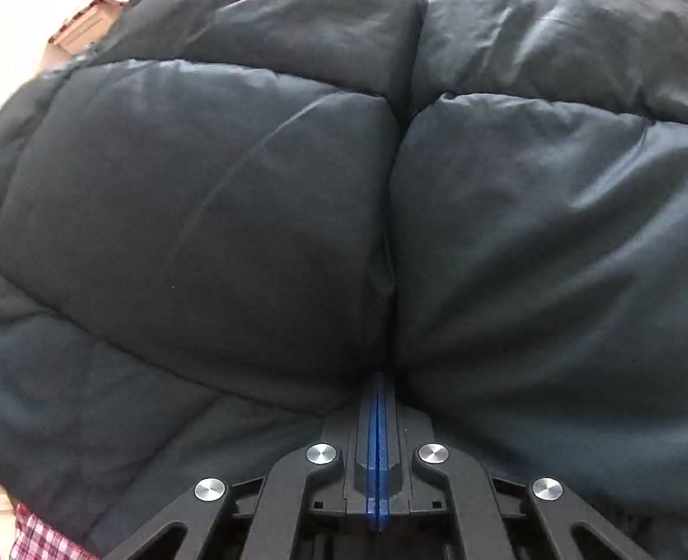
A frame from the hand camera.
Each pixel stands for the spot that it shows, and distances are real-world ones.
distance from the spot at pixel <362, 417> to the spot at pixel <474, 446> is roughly 0.035 m
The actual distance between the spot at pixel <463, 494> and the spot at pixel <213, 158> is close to 0.108 m.
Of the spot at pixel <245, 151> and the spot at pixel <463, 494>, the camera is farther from the spot at pixel <245, 151>.
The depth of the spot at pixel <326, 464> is 0.073 m.
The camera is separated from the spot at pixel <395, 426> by 0.087 m.
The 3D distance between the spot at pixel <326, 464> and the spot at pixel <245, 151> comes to 0.087 m.
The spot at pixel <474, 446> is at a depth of 0.092 m.
